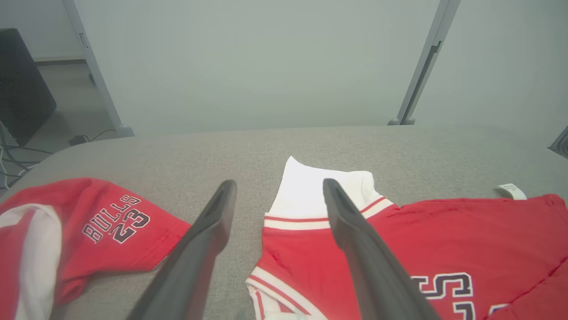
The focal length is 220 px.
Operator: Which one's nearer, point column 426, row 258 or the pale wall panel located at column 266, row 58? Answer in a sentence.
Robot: Looking at point column 426, row 258 and the pale wall panel located at column 266, row 58, what sits nearer the lens is point column 426, row 258.
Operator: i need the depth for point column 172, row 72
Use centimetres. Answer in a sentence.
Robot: The distance from the camera to point column 172, row 72 is 62.2 cm.
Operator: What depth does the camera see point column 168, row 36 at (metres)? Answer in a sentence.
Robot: The camera is separated from point column 168, row 36 by 0.562 m.
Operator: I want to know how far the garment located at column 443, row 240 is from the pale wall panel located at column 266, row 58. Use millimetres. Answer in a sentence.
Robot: Measured in 3D, the distance from the garment located at column 443, row 240 to the pale wall panel located at column 266, row 58 is 612 mm.
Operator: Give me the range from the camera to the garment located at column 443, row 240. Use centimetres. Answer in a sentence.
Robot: The garment located at column 443, row 240 appears at a camera distance of 24.0 cm.
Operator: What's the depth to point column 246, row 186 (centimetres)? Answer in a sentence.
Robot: Point column 246, row 186 lies at roughly 29.9 cm from the camera.
